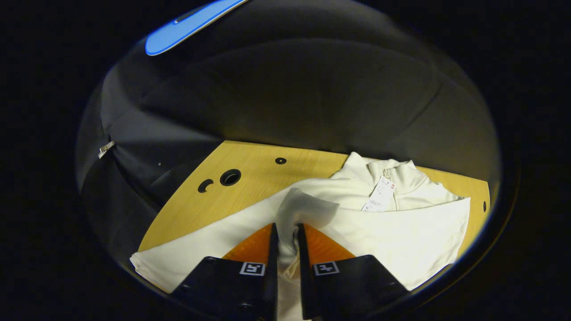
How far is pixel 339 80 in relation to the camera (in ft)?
0.47

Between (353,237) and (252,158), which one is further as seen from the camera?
(252,158)

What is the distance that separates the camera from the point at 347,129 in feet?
0.73

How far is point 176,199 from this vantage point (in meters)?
0.27

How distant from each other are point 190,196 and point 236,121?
224mm

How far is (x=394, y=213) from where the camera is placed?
16.5 cm

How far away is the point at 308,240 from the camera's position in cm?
10.7

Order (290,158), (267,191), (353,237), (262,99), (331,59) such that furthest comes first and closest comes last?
(290,158), (267,191), (262,99), (353,237), (331,59)

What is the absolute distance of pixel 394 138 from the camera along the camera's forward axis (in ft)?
0.66

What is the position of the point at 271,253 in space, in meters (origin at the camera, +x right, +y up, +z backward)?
(-0.012, -0.076, -0.088)

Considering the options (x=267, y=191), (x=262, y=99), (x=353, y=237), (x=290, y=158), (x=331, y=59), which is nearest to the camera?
(x=331, y=59)

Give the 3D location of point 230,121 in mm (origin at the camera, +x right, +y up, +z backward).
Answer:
(-127, 111, -294)

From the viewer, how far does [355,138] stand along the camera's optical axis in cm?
24.0

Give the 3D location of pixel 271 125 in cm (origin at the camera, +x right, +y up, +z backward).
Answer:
(-3.1, 8.7, -27.4)

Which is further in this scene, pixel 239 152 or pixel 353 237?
pixel 239 152

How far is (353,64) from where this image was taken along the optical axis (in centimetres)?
11.3

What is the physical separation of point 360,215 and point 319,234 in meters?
0.10

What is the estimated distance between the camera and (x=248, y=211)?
0.710 ft

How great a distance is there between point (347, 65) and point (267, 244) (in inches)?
8.84

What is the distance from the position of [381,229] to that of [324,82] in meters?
0.25

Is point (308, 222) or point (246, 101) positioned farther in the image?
point (246, 101)

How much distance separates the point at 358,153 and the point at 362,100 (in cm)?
15.1

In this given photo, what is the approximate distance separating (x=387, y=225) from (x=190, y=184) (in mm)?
421
